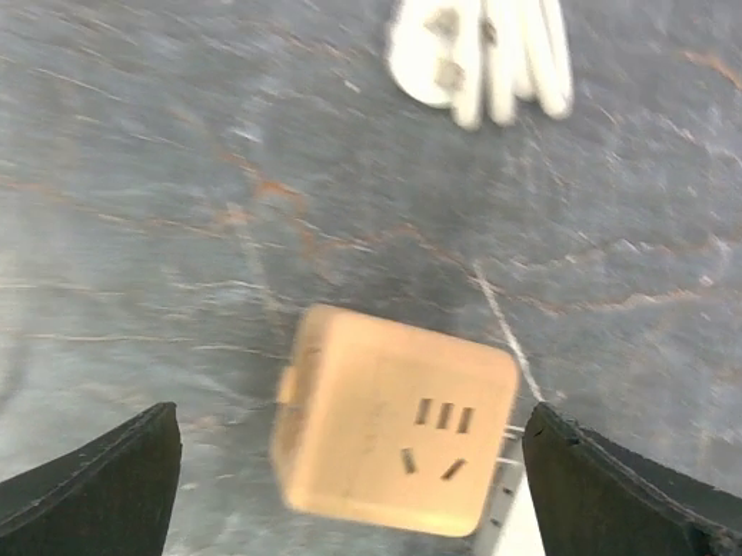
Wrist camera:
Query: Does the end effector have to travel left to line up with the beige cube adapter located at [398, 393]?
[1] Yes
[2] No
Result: [2]
